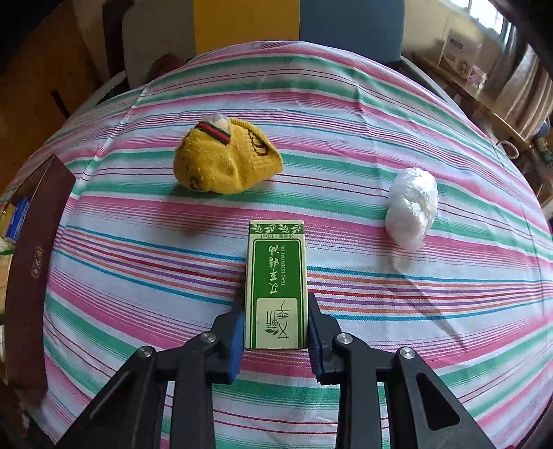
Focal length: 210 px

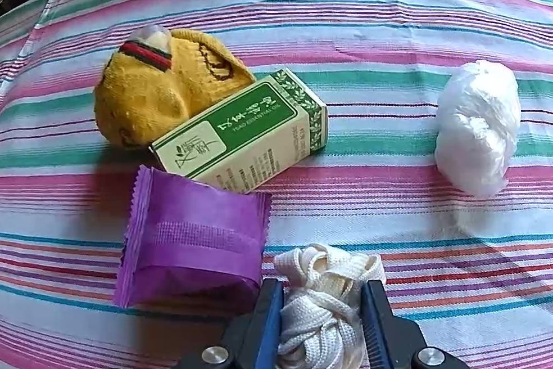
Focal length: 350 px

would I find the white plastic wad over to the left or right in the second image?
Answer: right
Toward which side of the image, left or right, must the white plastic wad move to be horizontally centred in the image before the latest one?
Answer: left
